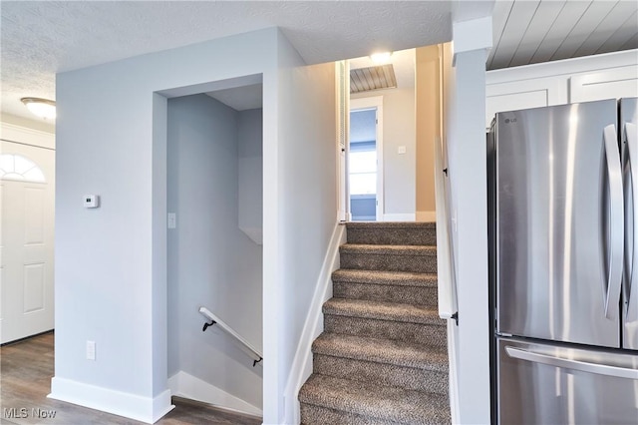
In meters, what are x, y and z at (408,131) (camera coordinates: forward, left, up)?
(5.16, -1.45, 1.32)

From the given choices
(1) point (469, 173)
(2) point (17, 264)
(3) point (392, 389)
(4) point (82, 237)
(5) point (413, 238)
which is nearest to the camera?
(1) point (469, 173)

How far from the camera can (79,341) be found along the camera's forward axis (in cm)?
228

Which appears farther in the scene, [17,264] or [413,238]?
[17,264]

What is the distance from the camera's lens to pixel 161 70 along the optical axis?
81.0 inches

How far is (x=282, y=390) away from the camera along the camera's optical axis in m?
1.79

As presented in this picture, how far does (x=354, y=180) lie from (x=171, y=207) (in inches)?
215

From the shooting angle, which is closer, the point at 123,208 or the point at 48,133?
the point at 123,208

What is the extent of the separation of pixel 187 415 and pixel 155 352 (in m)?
0.46

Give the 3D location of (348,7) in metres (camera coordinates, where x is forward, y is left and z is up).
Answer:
(1.61, -0.15, 1.04)

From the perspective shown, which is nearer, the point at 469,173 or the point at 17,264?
the point at 469,173

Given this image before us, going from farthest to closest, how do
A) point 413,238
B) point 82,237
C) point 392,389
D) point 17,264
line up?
point 17,264, point 413,238, point 82,237, point 392,389

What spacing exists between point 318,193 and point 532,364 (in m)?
1.66

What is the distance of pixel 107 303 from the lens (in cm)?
220

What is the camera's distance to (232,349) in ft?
10.2

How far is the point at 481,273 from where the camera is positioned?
149 centimetres

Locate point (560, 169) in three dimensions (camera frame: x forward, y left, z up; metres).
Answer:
(1.44, -1.09, 0.20)

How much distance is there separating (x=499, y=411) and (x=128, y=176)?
2548 mm

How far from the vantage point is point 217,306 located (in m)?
2.96

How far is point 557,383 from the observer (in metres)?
1.43

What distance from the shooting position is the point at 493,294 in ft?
5.46

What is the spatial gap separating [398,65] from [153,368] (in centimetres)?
434

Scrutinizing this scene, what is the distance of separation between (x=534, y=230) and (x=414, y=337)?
106 centimetres
